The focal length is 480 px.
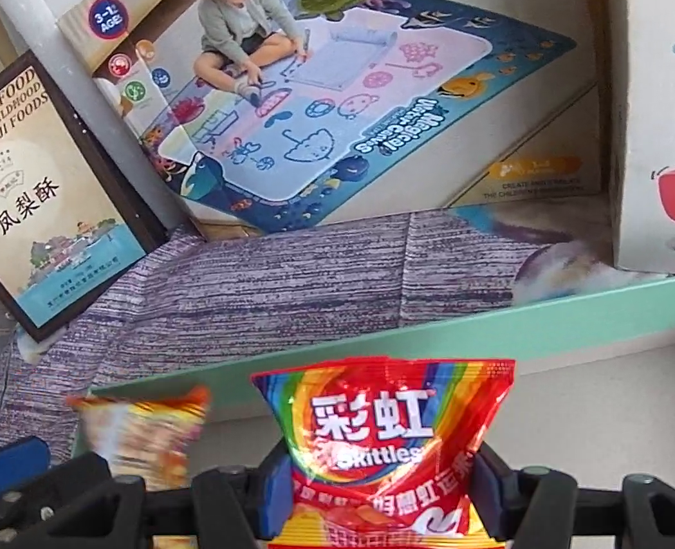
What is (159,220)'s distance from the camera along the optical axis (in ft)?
1.343

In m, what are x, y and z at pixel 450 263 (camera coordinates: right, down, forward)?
(0.068, -0.007, 0.285)

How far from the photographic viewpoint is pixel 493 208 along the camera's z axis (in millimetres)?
303

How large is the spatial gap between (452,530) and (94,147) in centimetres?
36.9

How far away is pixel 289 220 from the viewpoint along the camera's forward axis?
0.359m

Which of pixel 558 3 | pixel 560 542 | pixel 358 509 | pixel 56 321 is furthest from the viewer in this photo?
pixel 56 321

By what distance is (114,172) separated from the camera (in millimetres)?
365

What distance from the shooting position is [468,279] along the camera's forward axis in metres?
0.274

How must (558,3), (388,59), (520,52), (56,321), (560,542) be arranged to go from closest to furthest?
(560,542) → (558,3) → (520,52) → (388,59) → (56,321)

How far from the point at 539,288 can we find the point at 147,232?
317 millimetres

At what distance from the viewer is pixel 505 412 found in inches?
8.20

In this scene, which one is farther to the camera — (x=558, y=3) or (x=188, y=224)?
(x=188, y=224)

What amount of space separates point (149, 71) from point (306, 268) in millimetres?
172

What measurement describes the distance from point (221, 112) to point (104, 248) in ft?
0.596

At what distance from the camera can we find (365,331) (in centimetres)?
27.7

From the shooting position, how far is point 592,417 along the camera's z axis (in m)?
0.190

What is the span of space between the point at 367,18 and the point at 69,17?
7.62 inches

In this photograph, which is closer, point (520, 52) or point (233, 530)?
point (233, 530)

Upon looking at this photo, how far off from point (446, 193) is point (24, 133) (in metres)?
0.336

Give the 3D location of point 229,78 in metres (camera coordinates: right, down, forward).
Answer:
(-0.067, -0.121, 0.272)

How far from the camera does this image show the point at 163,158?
1.066 ft

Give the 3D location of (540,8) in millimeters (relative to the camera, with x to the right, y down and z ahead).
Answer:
(98, -140, 203)
